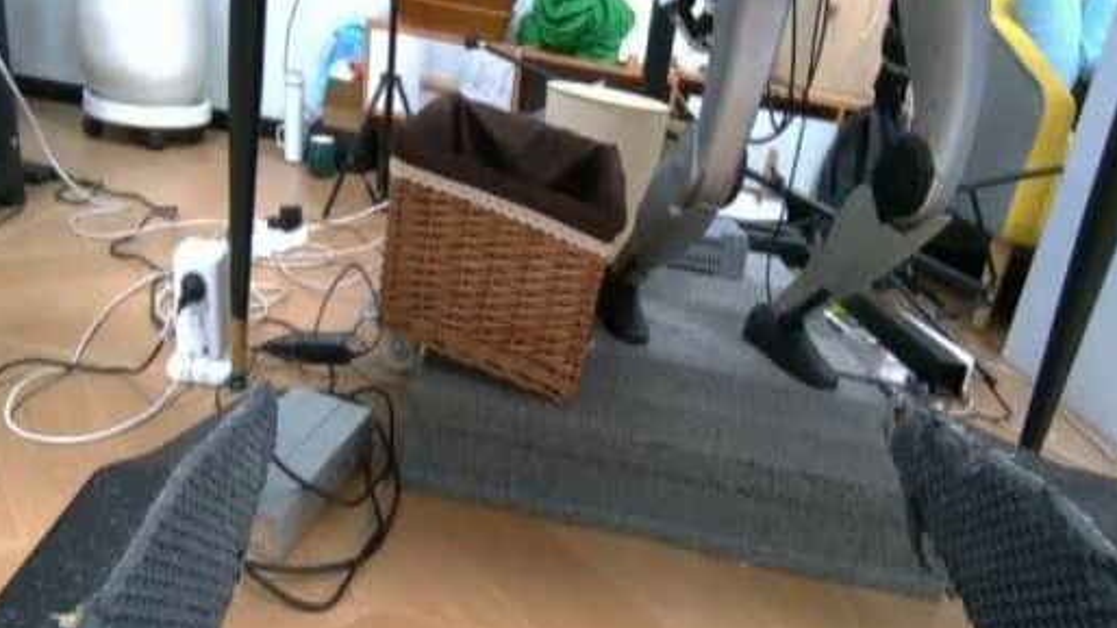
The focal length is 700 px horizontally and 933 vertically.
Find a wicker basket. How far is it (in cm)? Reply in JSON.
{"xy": [494, 283], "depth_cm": 94.6}
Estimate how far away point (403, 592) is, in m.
0.815
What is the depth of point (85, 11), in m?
2.087
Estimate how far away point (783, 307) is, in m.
1.223
